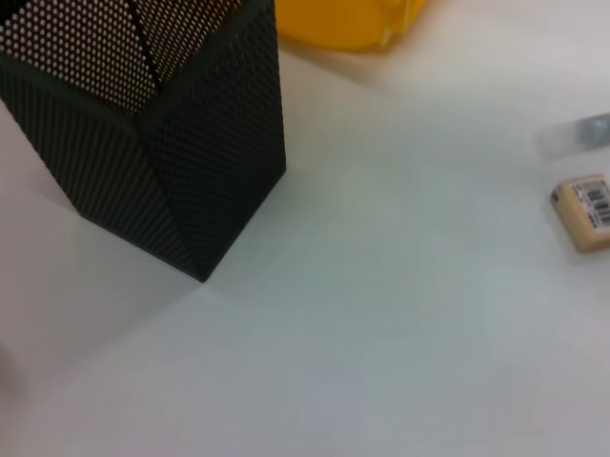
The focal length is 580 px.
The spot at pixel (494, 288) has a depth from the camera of 25.1cm.
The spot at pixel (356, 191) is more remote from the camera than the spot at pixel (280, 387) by 4.5cm.
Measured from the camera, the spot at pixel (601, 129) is 29.2cm away.
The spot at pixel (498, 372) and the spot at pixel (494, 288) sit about 3.7cm from each other.
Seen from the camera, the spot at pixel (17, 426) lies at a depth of 22.8cm.
